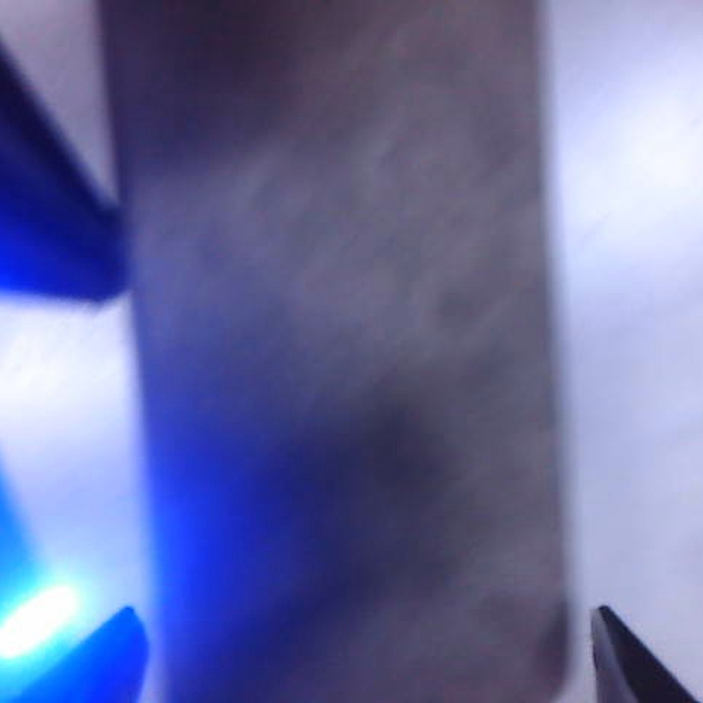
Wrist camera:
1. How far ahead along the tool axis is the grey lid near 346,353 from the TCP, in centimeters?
5.5
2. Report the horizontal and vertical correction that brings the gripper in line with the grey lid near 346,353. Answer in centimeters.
left 0.9 and up 0.9
